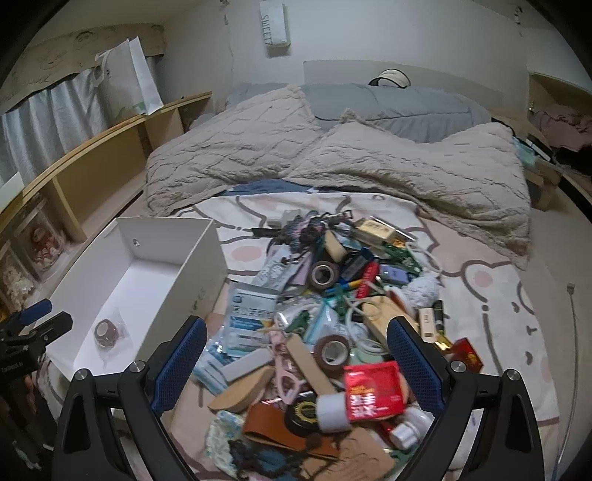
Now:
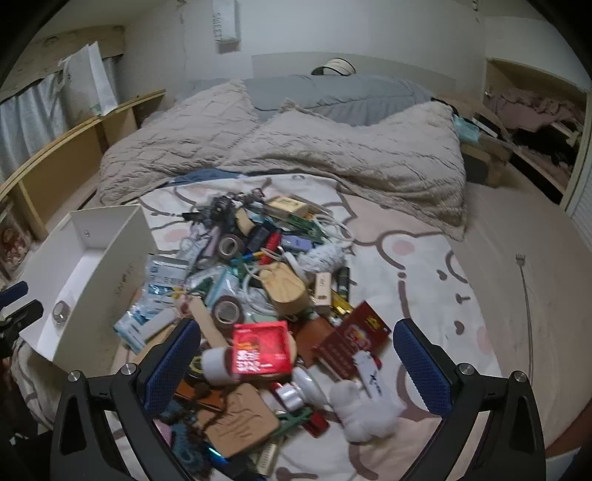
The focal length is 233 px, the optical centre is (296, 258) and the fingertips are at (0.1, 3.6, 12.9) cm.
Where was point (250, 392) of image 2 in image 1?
[364, 436]
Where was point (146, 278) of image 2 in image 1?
[227, 308]
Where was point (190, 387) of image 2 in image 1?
[300, 438]
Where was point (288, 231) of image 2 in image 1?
[381, 259]
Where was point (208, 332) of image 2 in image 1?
[312, 374]
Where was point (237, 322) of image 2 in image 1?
[345, 363]
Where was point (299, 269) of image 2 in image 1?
[408, 306]
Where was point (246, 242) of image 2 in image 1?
[339, 270]
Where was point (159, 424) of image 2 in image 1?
[256, 476]
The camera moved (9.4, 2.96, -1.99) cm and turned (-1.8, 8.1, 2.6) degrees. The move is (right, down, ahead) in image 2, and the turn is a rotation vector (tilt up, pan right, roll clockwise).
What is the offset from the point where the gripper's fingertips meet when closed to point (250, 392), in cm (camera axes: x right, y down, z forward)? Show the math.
Match in image 1: (364, 436)
Lens distortion: too large to triangulate
Estimated depth ≈ 19.8 cm
Right of the camera ≈ -4.5 cm
Down from the camera ≈ 13.1 cm
From the fingertips = (right, down, depth) - fingertips = (-4.5, 13.1, 19.8) - (0.1, 3.6, 12.9) = (-4.6, 9.5, 6.9) cm
Between the fingers? no
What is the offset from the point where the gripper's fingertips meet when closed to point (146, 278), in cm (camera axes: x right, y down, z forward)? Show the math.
Match in image 1: (227, 308)
Lens distortion: too large to triangulate
Estimated depth ≈ 27.9 cm
Right of the camera ≈ -21.3 cm
Down from the camera ≈ 2.7 cm
From the fingertips = (right, down, depth) - fingertips = (-21.3, 2.7, 27.9) - (0.1, 3.6, 12.9) = (-21.4, -0.9, 15.0) cm
Between the fingers? no
